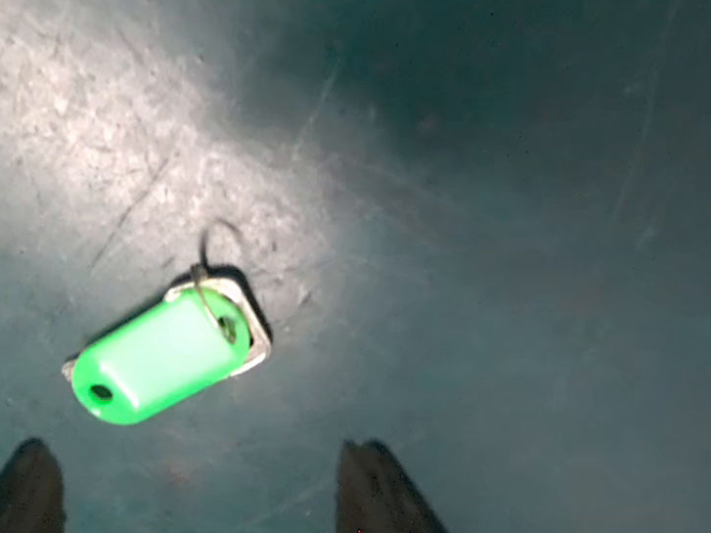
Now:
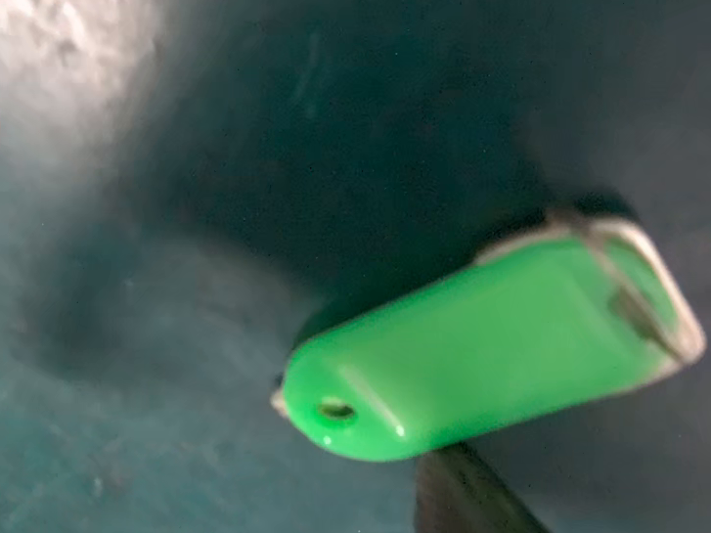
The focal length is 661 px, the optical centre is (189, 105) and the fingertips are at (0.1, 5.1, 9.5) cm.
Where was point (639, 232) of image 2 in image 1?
[236, 285]
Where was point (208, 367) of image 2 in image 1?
[28, 347]
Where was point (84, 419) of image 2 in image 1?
out of view
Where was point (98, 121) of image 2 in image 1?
out of view
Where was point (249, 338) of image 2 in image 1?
[54, 330]
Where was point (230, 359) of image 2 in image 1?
[41, 342]
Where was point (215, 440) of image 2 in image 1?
[28, 398]
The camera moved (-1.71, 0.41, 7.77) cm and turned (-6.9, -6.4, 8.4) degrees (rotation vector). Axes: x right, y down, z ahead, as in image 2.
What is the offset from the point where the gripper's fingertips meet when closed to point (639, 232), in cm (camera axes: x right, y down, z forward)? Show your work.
In image 1: (236, 285)
Lens distortion: small
Without the rotation = (236, 285) rotated by (6.9, 6.4, -8.4) degrees = (329, 190)
Parallax in x = 329 - 639 = -310 px
Pixels from centre = 329 - 189 = 140 px
Depth = (focal length × move right - pixels from centre × move ahead) / parallax = (661 × (-1.71) - 140 × 7.77) / (-310) = (-1130.31 - 1087.8) / (-310) = -2218.11 / (-310) = 7.2 cm
Right of the camera = (x - centre x) × depth / focal length = (639 - 189) × 7.2 / 661 = 4.9 cm
Down from the camera = (y - centre y) × depth / focal length = (232 - 105) × 7.2 / 661 = 1.4 cm
From the fingertips = (right, down, depth) - fingertips = (4.9, 1.4, 7.2) - (0.1, 5.1, 9.5) = (4.8, -3.7, -2.3) cm
Is that point where the fingertips would close? no
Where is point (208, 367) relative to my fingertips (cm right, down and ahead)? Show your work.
In image 1: (28, 347)
Lens distortion: small
Without the rotation = (28, 347) rotated by (6.9, 6.4, -8.4) degrees = (138, 271)
Parallax in y = 271 - 367 = -96 px
Pixels from centre = 271 - 105 = 166 px
Depth = (focal length × move down - pixels from centre × move ahead) / parallax = (661 × 0.41 - 166 × 7.77) / (-96) = (271.01 - 1289.82) / (-96) = -1018.81 / (-96) = 10.6 cm
Right of the camera ≈ 0.3 cm
Down from the camera ≈ 3.9 cm
From the fingertips = (right, down, depth) - fingertips = (0.3, 3.9, 10.6) - (0.1, 5.1, 9.5) = (0.2, -1.2, 1.1) cm
Is that point where the fingertips would close? maybe
